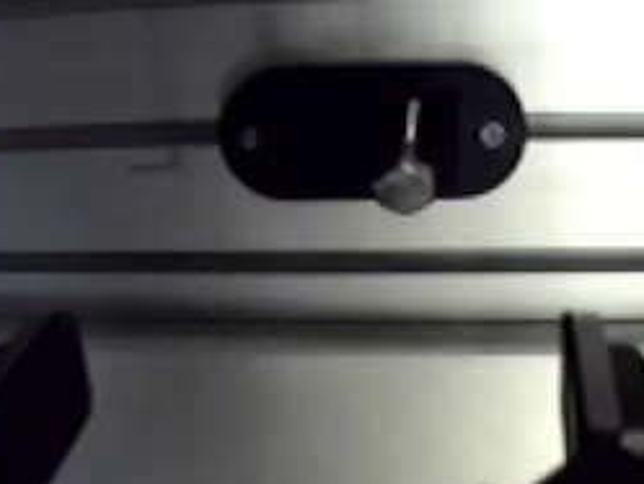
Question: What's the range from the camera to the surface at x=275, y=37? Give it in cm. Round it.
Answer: 33

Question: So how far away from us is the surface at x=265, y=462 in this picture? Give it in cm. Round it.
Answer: 39

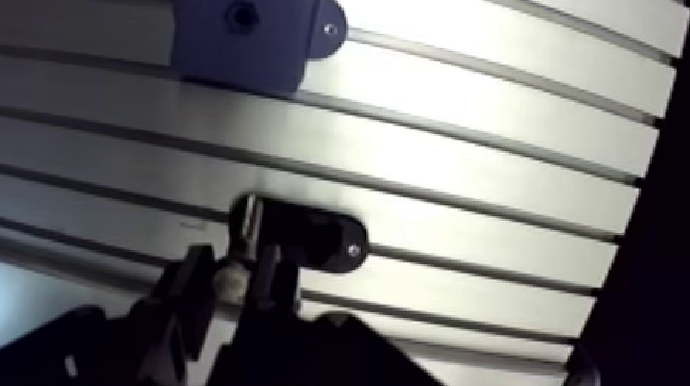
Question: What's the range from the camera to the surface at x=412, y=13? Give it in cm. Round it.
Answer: 35

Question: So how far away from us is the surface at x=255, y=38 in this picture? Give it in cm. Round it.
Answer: 29

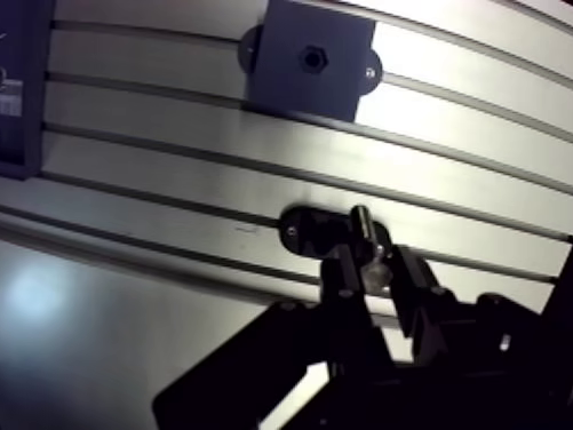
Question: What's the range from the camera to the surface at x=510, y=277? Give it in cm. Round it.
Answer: 41

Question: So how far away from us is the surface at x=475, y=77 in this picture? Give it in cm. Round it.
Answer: 34

